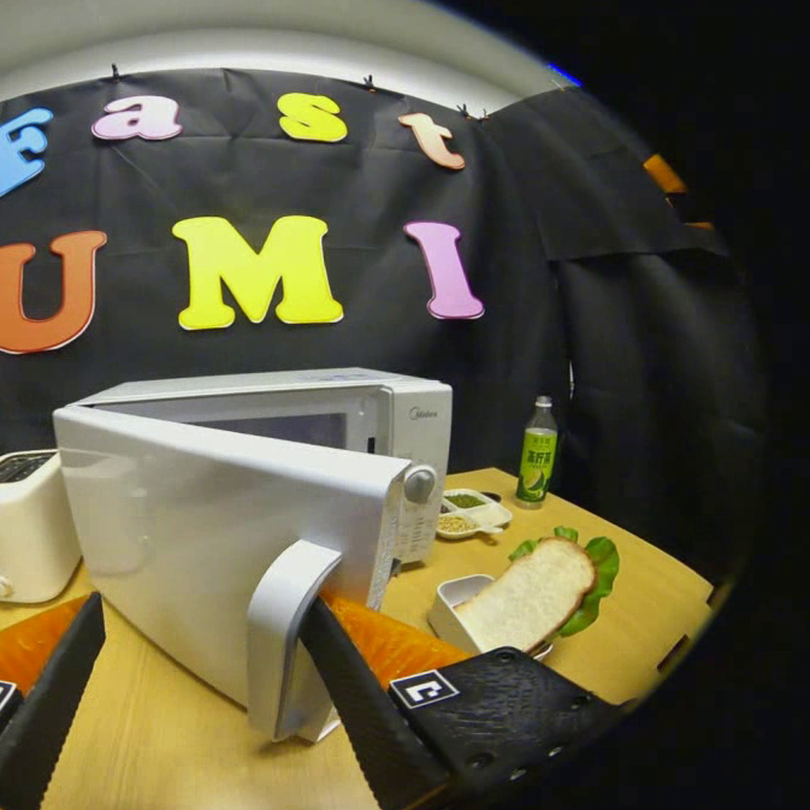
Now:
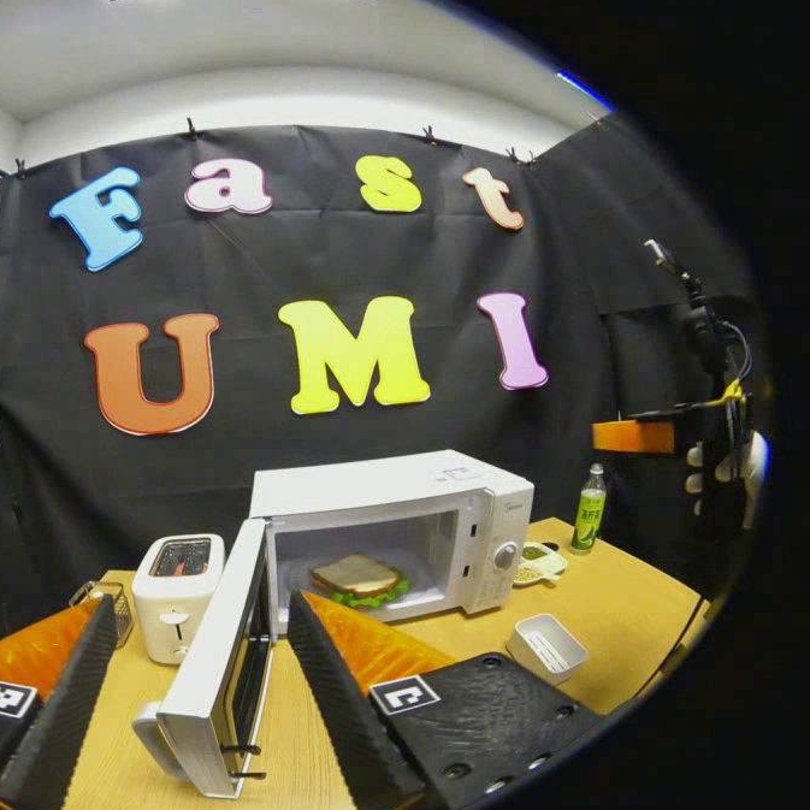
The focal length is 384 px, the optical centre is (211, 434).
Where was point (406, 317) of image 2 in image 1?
[318, 236]
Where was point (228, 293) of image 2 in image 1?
[121, 211]
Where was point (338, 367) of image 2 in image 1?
[235, 282]
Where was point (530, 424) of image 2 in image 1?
[464, 362]
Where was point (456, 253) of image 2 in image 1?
[383, 182]
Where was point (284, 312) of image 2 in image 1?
[179, 227]
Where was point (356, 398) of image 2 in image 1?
[255, 315]
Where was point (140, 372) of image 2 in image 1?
[22, 290]
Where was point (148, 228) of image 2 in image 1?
[52, 157]
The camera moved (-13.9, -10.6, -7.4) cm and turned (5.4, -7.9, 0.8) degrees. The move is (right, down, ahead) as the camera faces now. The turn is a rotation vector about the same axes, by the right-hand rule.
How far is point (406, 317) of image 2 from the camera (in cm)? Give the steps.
In image 1: (318, 236)
Lens distortion: too large to triangulate
Depth: about 79.1 cm
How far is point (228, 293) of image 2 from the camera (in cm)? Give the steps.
In image 1: (121, 211)
Lens distortion: too large to triangulate
Depth: about 81.3 cm
